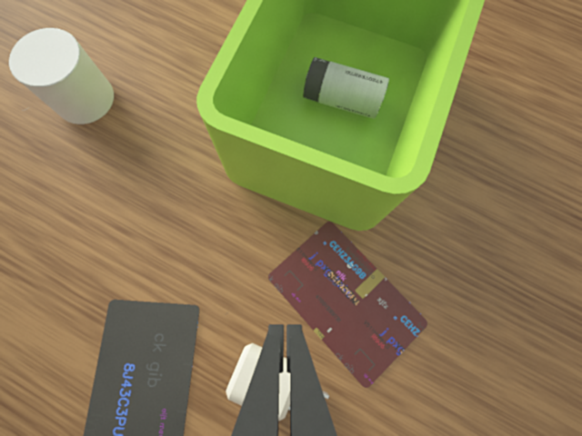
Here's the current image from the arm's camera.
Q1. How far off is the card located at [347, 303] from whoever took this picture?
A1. Roughly 208 mm

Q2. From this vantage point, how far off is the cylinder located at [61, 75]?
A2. Roughly 197 mm

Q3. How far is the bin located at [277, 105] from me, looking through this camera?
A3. Roughly 238 mm

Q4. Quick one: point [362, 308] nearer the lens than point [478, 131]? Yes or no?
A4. Yes

